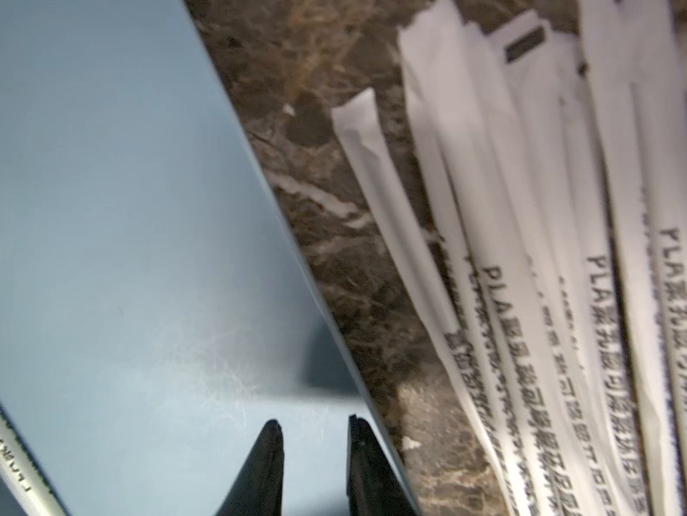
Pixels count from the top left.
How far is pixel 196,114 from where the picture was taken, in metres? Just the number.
0.096
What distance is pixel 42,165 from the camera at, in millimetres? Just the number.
93
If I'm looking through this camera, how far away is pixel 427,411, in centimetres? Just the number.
11.6
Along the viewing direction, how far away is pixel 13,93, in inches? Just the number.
3.5
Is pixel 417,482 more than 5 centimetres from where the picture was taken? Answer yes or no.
yes
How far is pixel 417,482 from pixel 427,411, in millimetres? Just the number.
30
